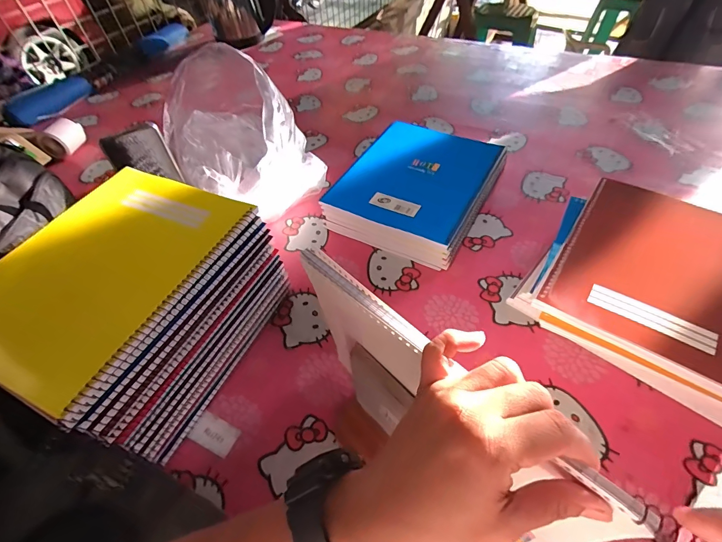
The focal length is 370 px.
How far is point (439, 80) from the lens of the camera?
909 millimetres

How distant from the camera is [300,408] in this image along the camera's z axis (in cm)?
41.6

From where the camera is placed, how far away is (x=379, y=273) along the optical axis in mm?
533

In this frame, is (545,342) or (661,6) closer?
(545,342)

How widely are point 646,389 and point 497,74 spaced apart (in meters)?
0.78

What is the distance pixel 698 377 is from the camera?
13.60 inches

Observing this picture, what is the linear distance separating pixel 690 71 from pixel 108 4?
1546mm

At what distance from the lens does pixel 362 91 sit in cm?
91.2

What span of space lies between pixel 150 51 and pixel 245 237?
103.2cm

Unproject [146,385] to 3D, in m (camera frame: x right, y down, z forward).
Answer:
(-0.193, 0.103, 0.335)

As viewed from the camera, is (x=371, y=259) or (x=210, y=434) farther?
(x=371, y=259)

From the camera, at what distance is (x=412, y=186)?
22.18 inches

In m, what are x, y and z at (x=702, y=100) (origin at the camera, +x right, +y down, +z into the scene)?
(0.708, -0.353, 0.774)

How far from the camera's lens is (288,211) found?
61.6cm

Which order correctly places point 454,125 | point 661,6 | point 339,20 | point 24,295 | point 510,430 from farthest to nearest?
point 339,20
point 661,6
point 454,125
point 24,295
point 510,430

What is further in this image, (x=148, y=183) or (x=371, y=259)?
(x=371, y=259)

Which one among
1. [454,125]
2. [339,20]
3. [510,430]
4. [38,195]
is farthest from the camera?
[339,20]

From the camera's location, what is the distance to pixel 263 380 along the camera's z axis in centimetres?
44.0

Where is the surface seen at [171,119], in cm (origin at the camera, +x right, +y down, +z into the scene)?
(-33.1, -26.5, 65.0)

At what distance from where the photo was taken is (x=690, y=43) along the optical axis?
1289mm

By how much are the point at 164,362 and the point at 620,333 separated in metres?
0.45

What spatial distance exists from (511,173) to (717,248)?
0.31 m

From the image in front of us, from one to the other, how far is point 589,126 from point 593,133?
31mm
